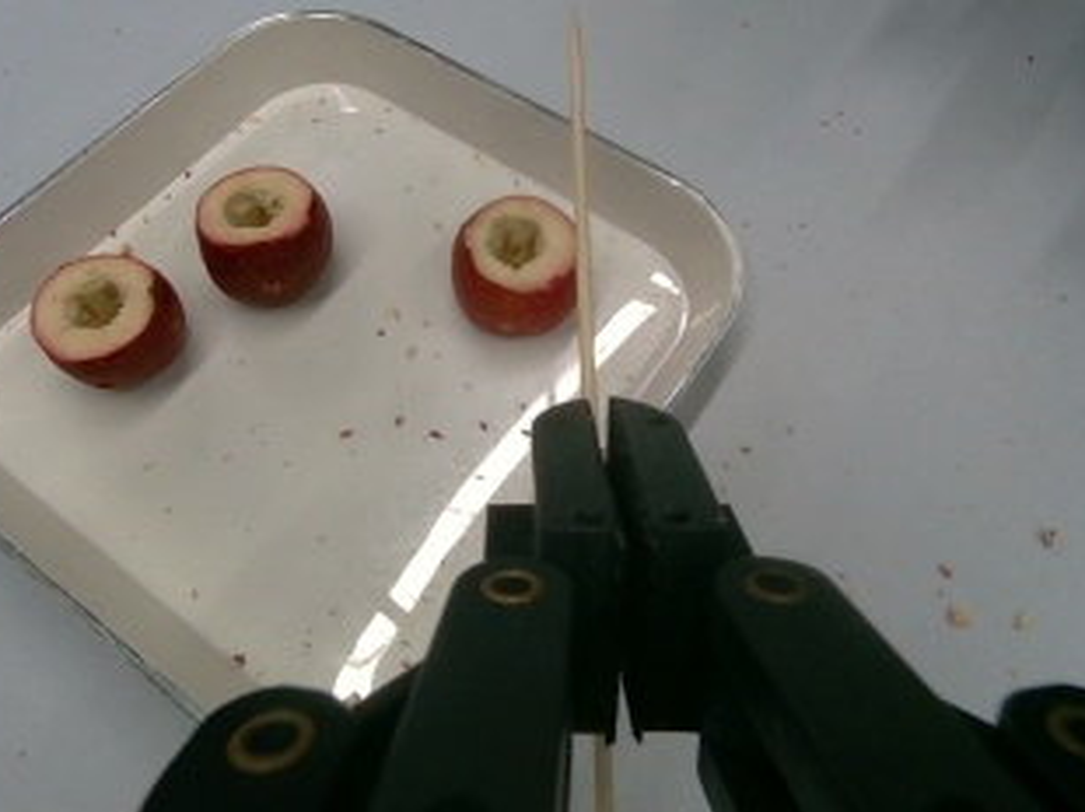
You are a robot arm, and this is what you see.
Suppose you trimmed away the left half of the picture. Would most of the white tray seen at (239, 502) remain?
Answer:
no
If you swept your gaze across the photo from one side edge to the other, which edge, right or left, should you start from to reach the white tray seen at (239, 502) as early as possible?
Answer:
left
